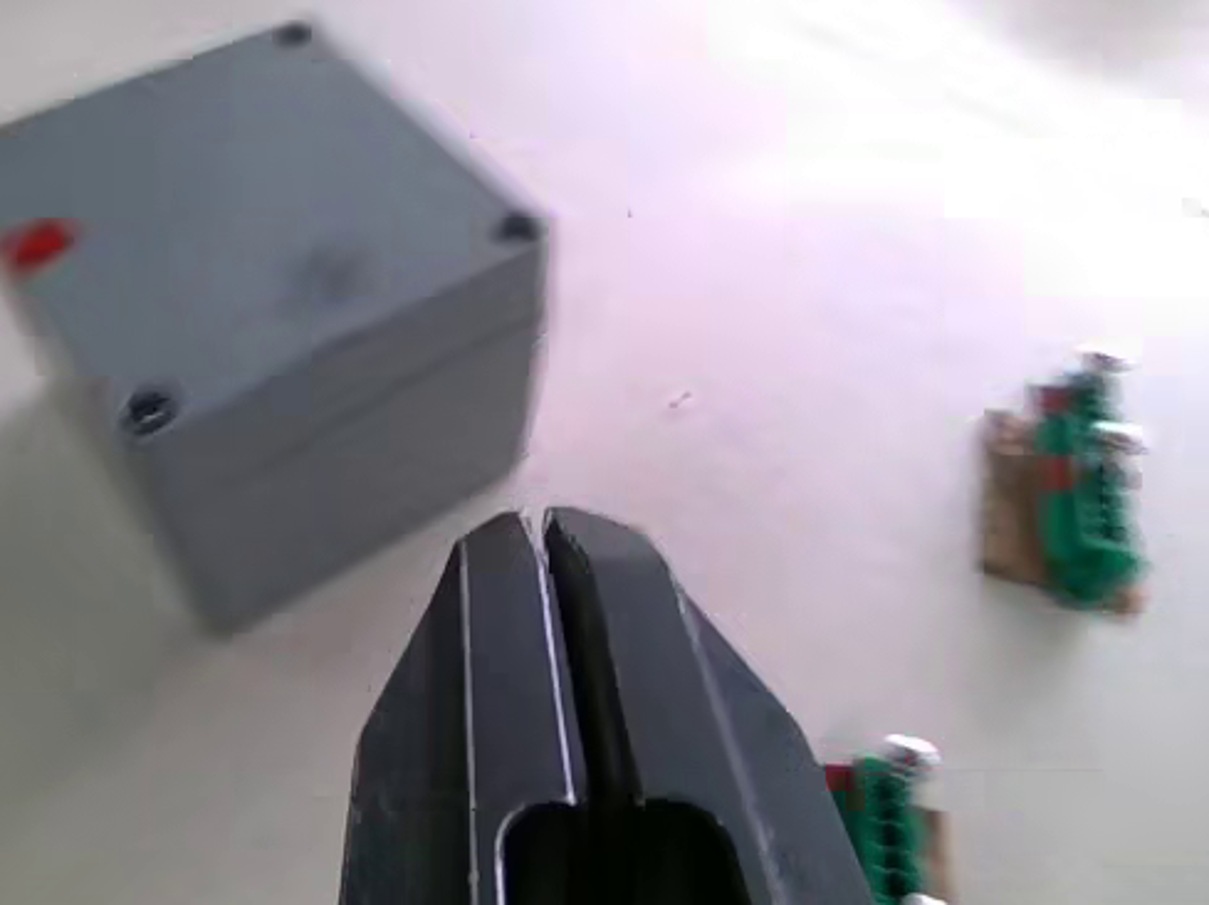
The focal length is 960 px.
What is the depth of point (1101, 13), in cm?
29.6
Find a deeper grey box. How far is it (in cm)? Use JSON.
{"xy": [280, 297], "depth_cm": 13.9}
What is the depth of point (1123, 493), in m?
0.17
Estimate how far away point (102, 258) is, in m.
0.14
